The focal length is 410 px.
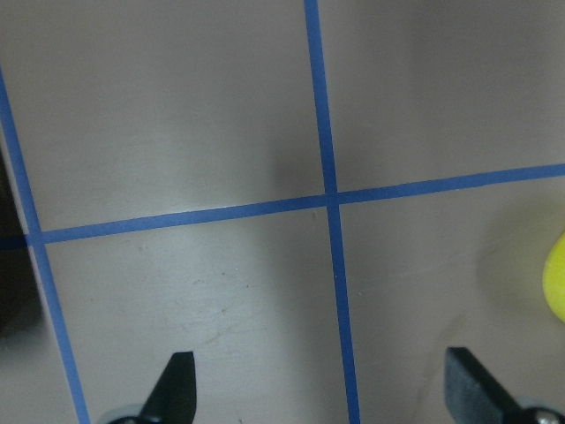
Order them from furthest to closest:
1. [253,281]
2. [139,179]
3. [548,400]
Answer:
[548,400] → [253,281] → [139,179]

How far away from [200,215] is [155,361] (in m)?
0.138

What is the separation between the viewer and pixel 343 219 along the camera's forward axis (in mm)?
335

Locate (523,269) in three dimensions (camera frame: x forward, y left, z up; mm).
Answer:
(349, -203, -50)

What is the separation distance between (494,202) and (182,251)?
26.0 cm

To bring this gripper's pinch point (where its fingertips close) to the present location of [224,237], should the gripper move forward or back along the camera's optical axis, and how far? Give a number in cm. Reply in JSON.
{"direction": "forward", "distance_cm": 17.4}

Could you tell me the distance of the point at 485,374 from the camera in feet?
0.404

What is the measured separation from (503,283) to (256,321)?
21.5cm

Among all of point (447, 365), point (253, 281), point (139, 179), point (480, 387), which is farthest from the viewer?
point (253, 281)

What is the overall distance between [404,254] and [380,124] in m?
0.110

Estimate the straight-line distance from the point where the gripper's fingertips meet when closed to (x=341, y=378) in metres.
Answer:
0.227

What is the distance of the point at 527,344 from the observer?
14.32 inches

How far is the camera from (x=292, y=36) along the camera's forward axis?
11.96 inches

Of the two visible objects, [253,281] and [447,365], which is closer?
[447,365]

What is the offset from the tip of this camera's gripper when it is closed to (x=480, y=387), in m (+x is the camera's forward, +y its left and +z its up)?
(-0.043, -0.044, 0.008)

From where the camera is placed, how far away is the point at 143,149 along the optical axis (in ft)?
1.042

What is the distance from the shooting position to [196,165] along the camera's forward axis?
1.054 ft

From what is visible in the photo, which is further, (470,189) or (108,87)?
(470,189)

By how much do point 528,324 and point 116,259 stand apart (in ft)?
1.180

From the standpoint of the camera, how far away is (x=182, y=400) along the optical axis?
0.129 metres

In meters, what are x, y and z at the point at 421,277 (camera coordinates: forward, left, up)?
(0.347, -0.115, -0.057)

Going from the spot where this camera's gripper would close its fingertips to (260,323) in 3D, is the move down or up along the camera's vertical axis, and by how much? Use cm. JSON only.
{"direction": "down", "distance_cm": 3.8}

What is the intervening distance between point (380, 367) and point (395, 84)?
0.243m

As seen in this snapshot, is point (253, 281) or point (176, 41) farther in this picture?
point (253, 281)

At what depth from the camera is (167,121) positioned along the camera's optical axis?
31.4cm

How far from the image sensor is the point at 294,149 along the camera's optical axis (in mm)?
321

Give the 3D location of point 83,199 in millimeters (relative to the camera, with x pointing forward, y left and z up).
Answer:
(324, 161, 10)
